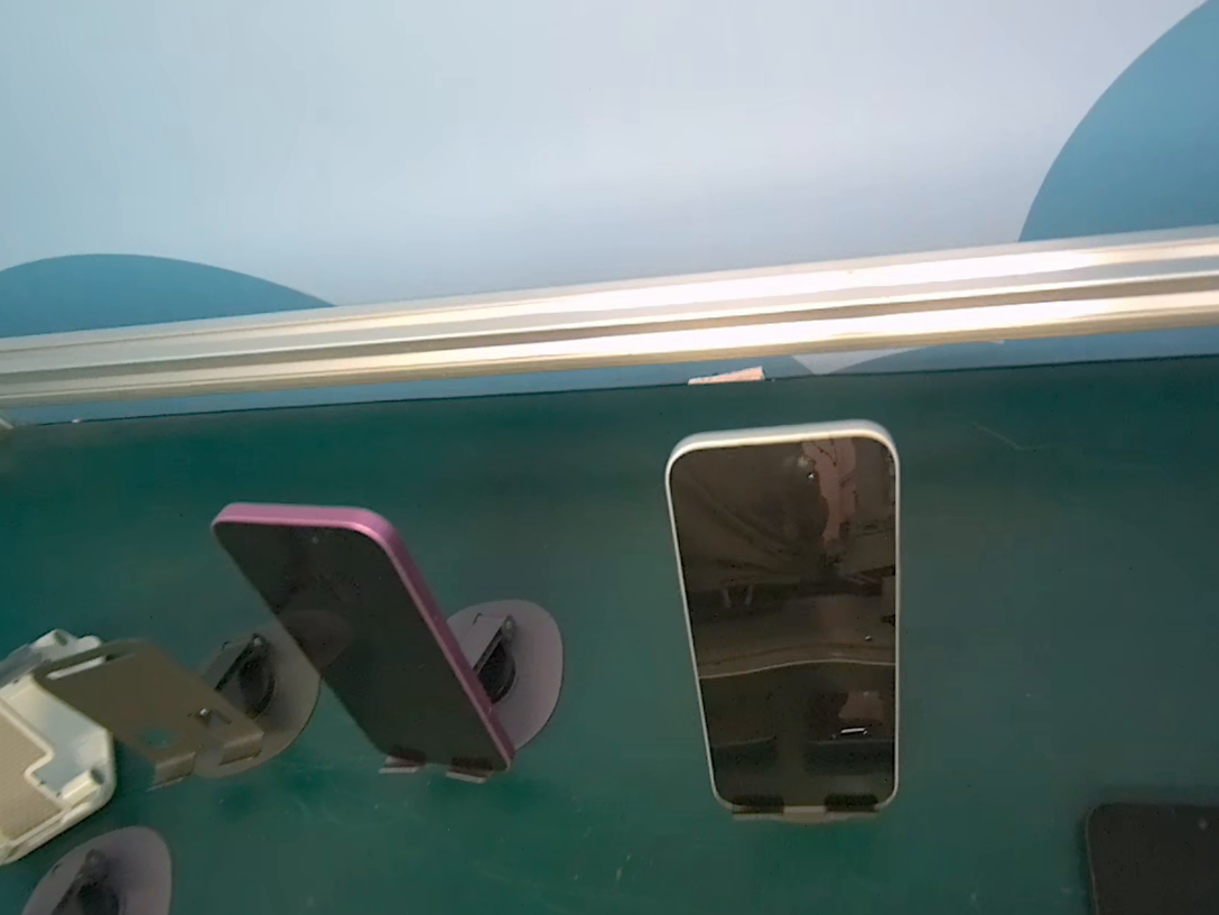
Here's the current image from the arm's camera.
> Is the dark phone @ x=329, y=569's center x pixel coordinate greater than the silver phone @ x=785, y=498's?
no
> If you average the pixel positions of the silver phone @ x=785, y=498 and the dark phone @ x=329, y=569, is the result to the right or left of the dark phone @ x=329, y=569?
right
